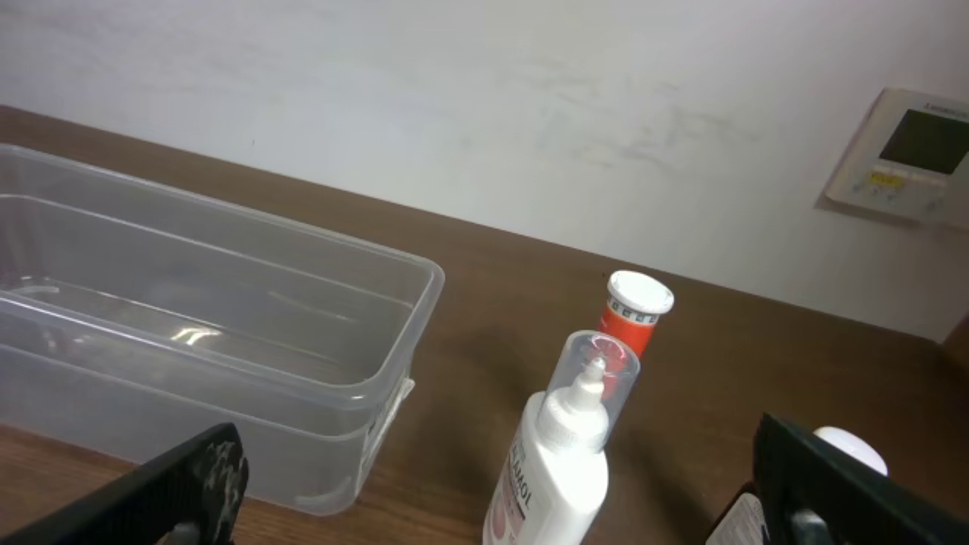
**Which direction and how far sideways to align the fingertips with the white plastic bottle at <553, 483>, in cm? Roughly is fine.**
3 cm right

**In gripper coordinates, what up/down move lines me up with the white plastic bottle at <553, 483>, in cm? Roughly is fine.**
8 cm down

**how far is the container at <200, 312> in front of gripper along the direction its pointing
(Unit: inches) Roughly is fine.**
9 in

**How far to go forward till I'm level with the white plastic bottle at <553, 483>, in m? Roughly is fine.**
0.07 m

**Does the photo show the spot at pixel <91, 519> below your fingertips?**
yes

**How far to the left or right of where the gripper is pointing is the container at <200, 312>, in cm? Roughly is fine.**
20 cm left

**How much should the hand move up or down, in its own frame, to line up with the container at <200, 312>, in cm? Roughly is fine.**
10 cm down

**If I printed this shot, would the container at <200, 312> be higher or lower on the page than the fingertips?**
higher

